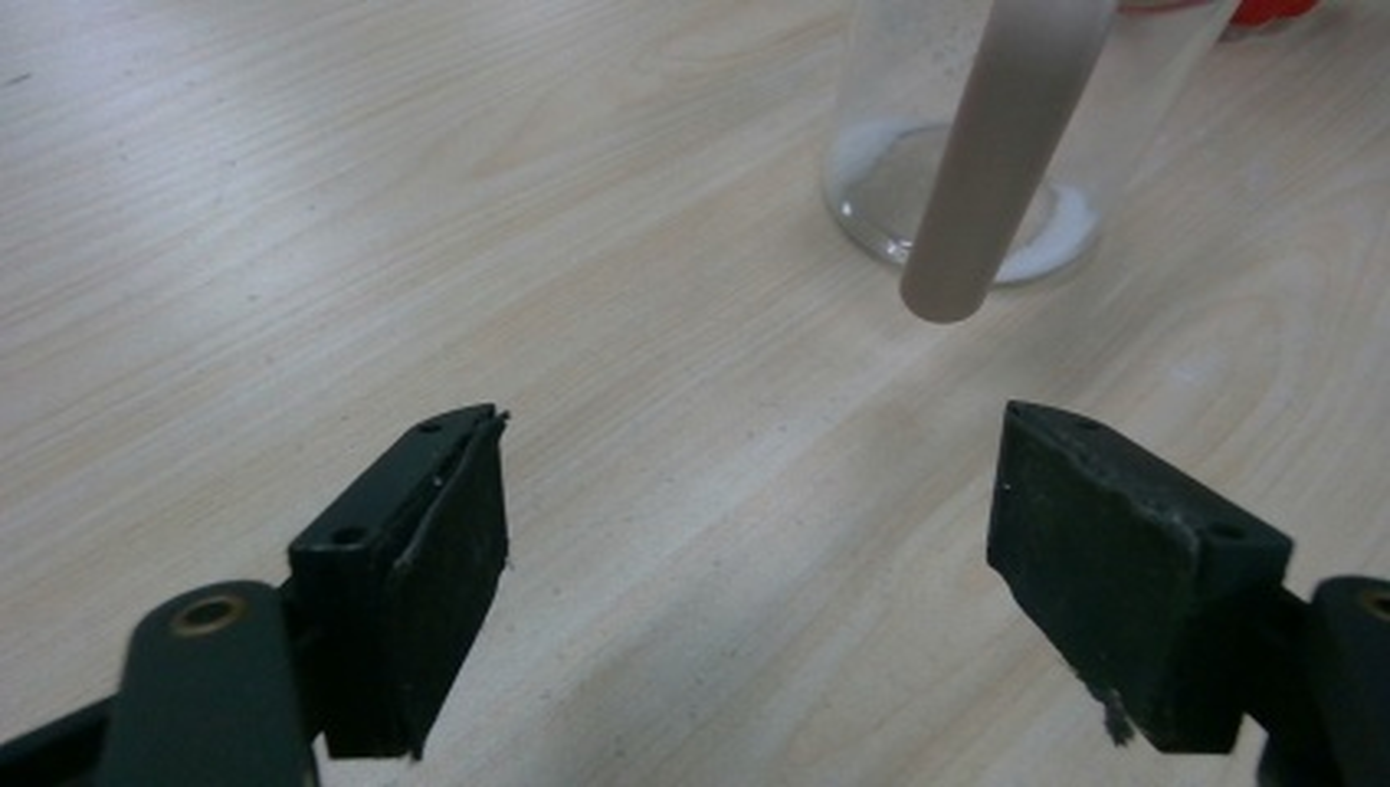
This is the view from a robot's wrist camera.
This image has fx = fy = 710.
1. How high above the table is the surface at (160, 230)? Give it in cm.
0.0 centimeters
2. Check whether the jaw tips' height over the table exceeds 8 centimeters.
no
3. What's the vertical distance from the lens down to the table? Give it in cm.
13.7 centimeters
